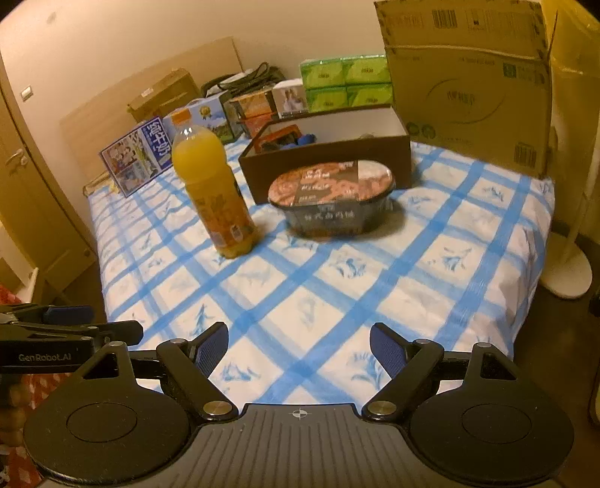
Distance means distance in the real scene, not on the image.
1. Could you work out the distance between the spot at pixel (186,297) and the spot at pixel (288,129)? No need to be exact.
approx. 482 millimeters
2. Say the depth of the spot at pixel (288,129). No need to be exact.
approx. 671 millimeters
3. The spot at pixel (267,56) — depth? No need to be exact.
approx. 1483 millimeters
4. Work out how far the spot at pixel (234,139) is from the spot at pixel (142,107). No need to be exact.
approx. 820 millimeters
